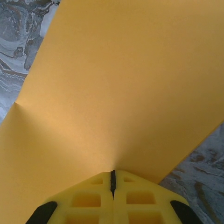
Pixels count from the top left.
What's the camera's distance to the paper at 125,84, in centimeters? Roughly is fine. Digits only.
8

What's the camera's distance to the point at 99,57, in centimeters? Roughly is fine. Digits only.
9

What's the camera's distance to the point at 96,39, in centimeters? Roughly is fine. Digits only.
9

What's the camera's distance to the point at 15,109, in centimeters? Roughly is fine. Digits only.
12

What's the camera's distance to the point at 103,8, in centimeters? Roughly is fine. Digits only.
8

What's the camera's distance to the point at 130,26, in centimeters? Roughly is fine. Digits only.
8

